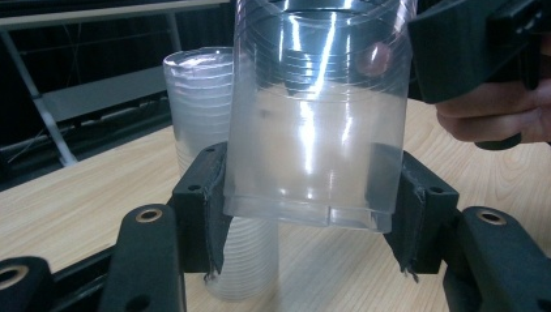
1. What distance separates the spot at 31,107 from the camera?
168.1 cm.
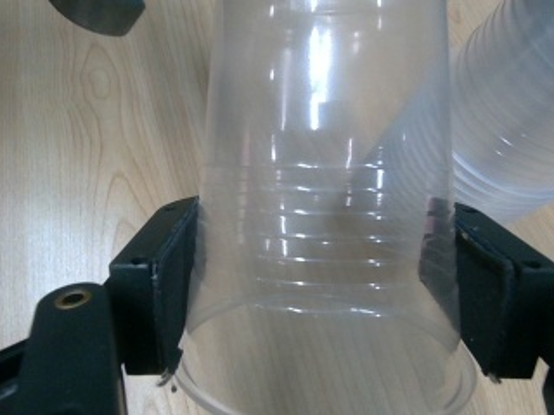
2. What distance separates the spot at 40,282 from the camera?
17.9 cm.
